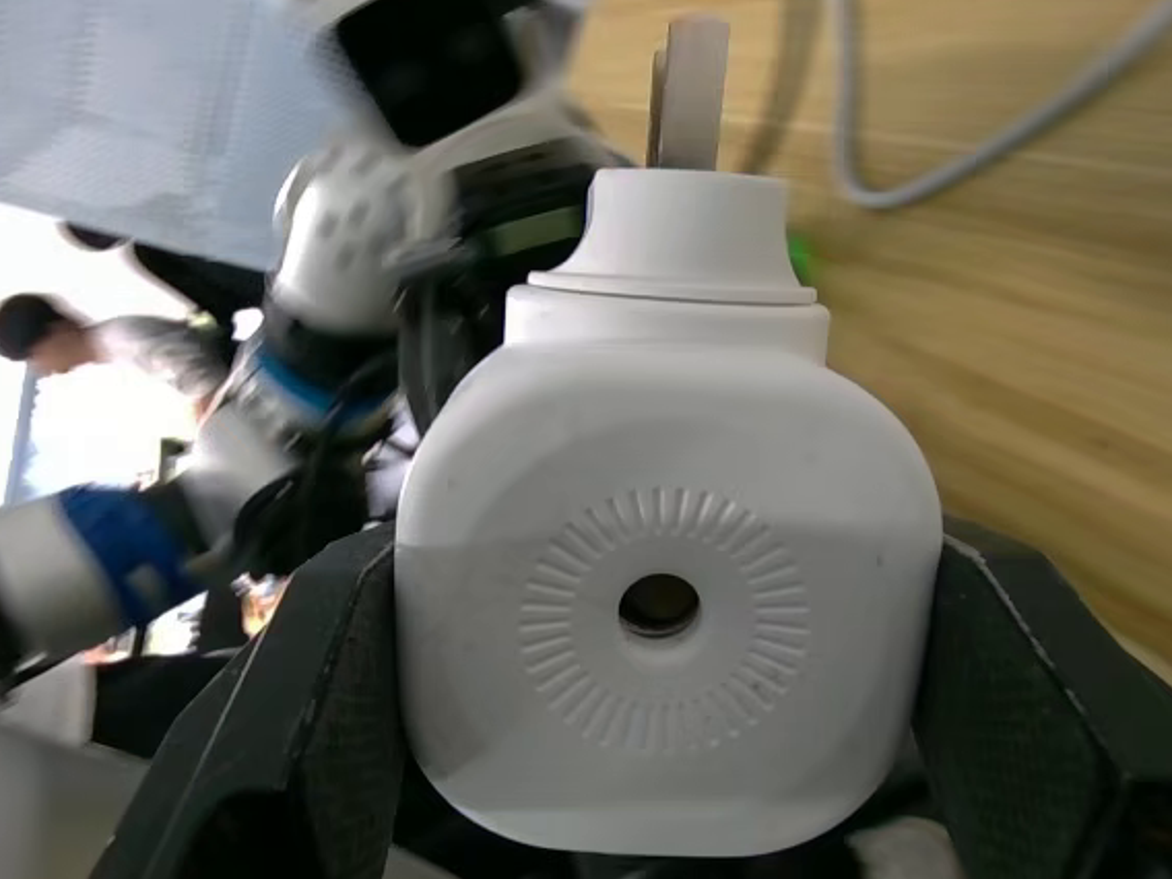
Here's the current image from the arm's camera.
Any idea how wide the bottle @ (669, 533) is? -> 0.055 meters
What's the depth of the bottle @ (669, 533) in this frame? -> 0.080 meters
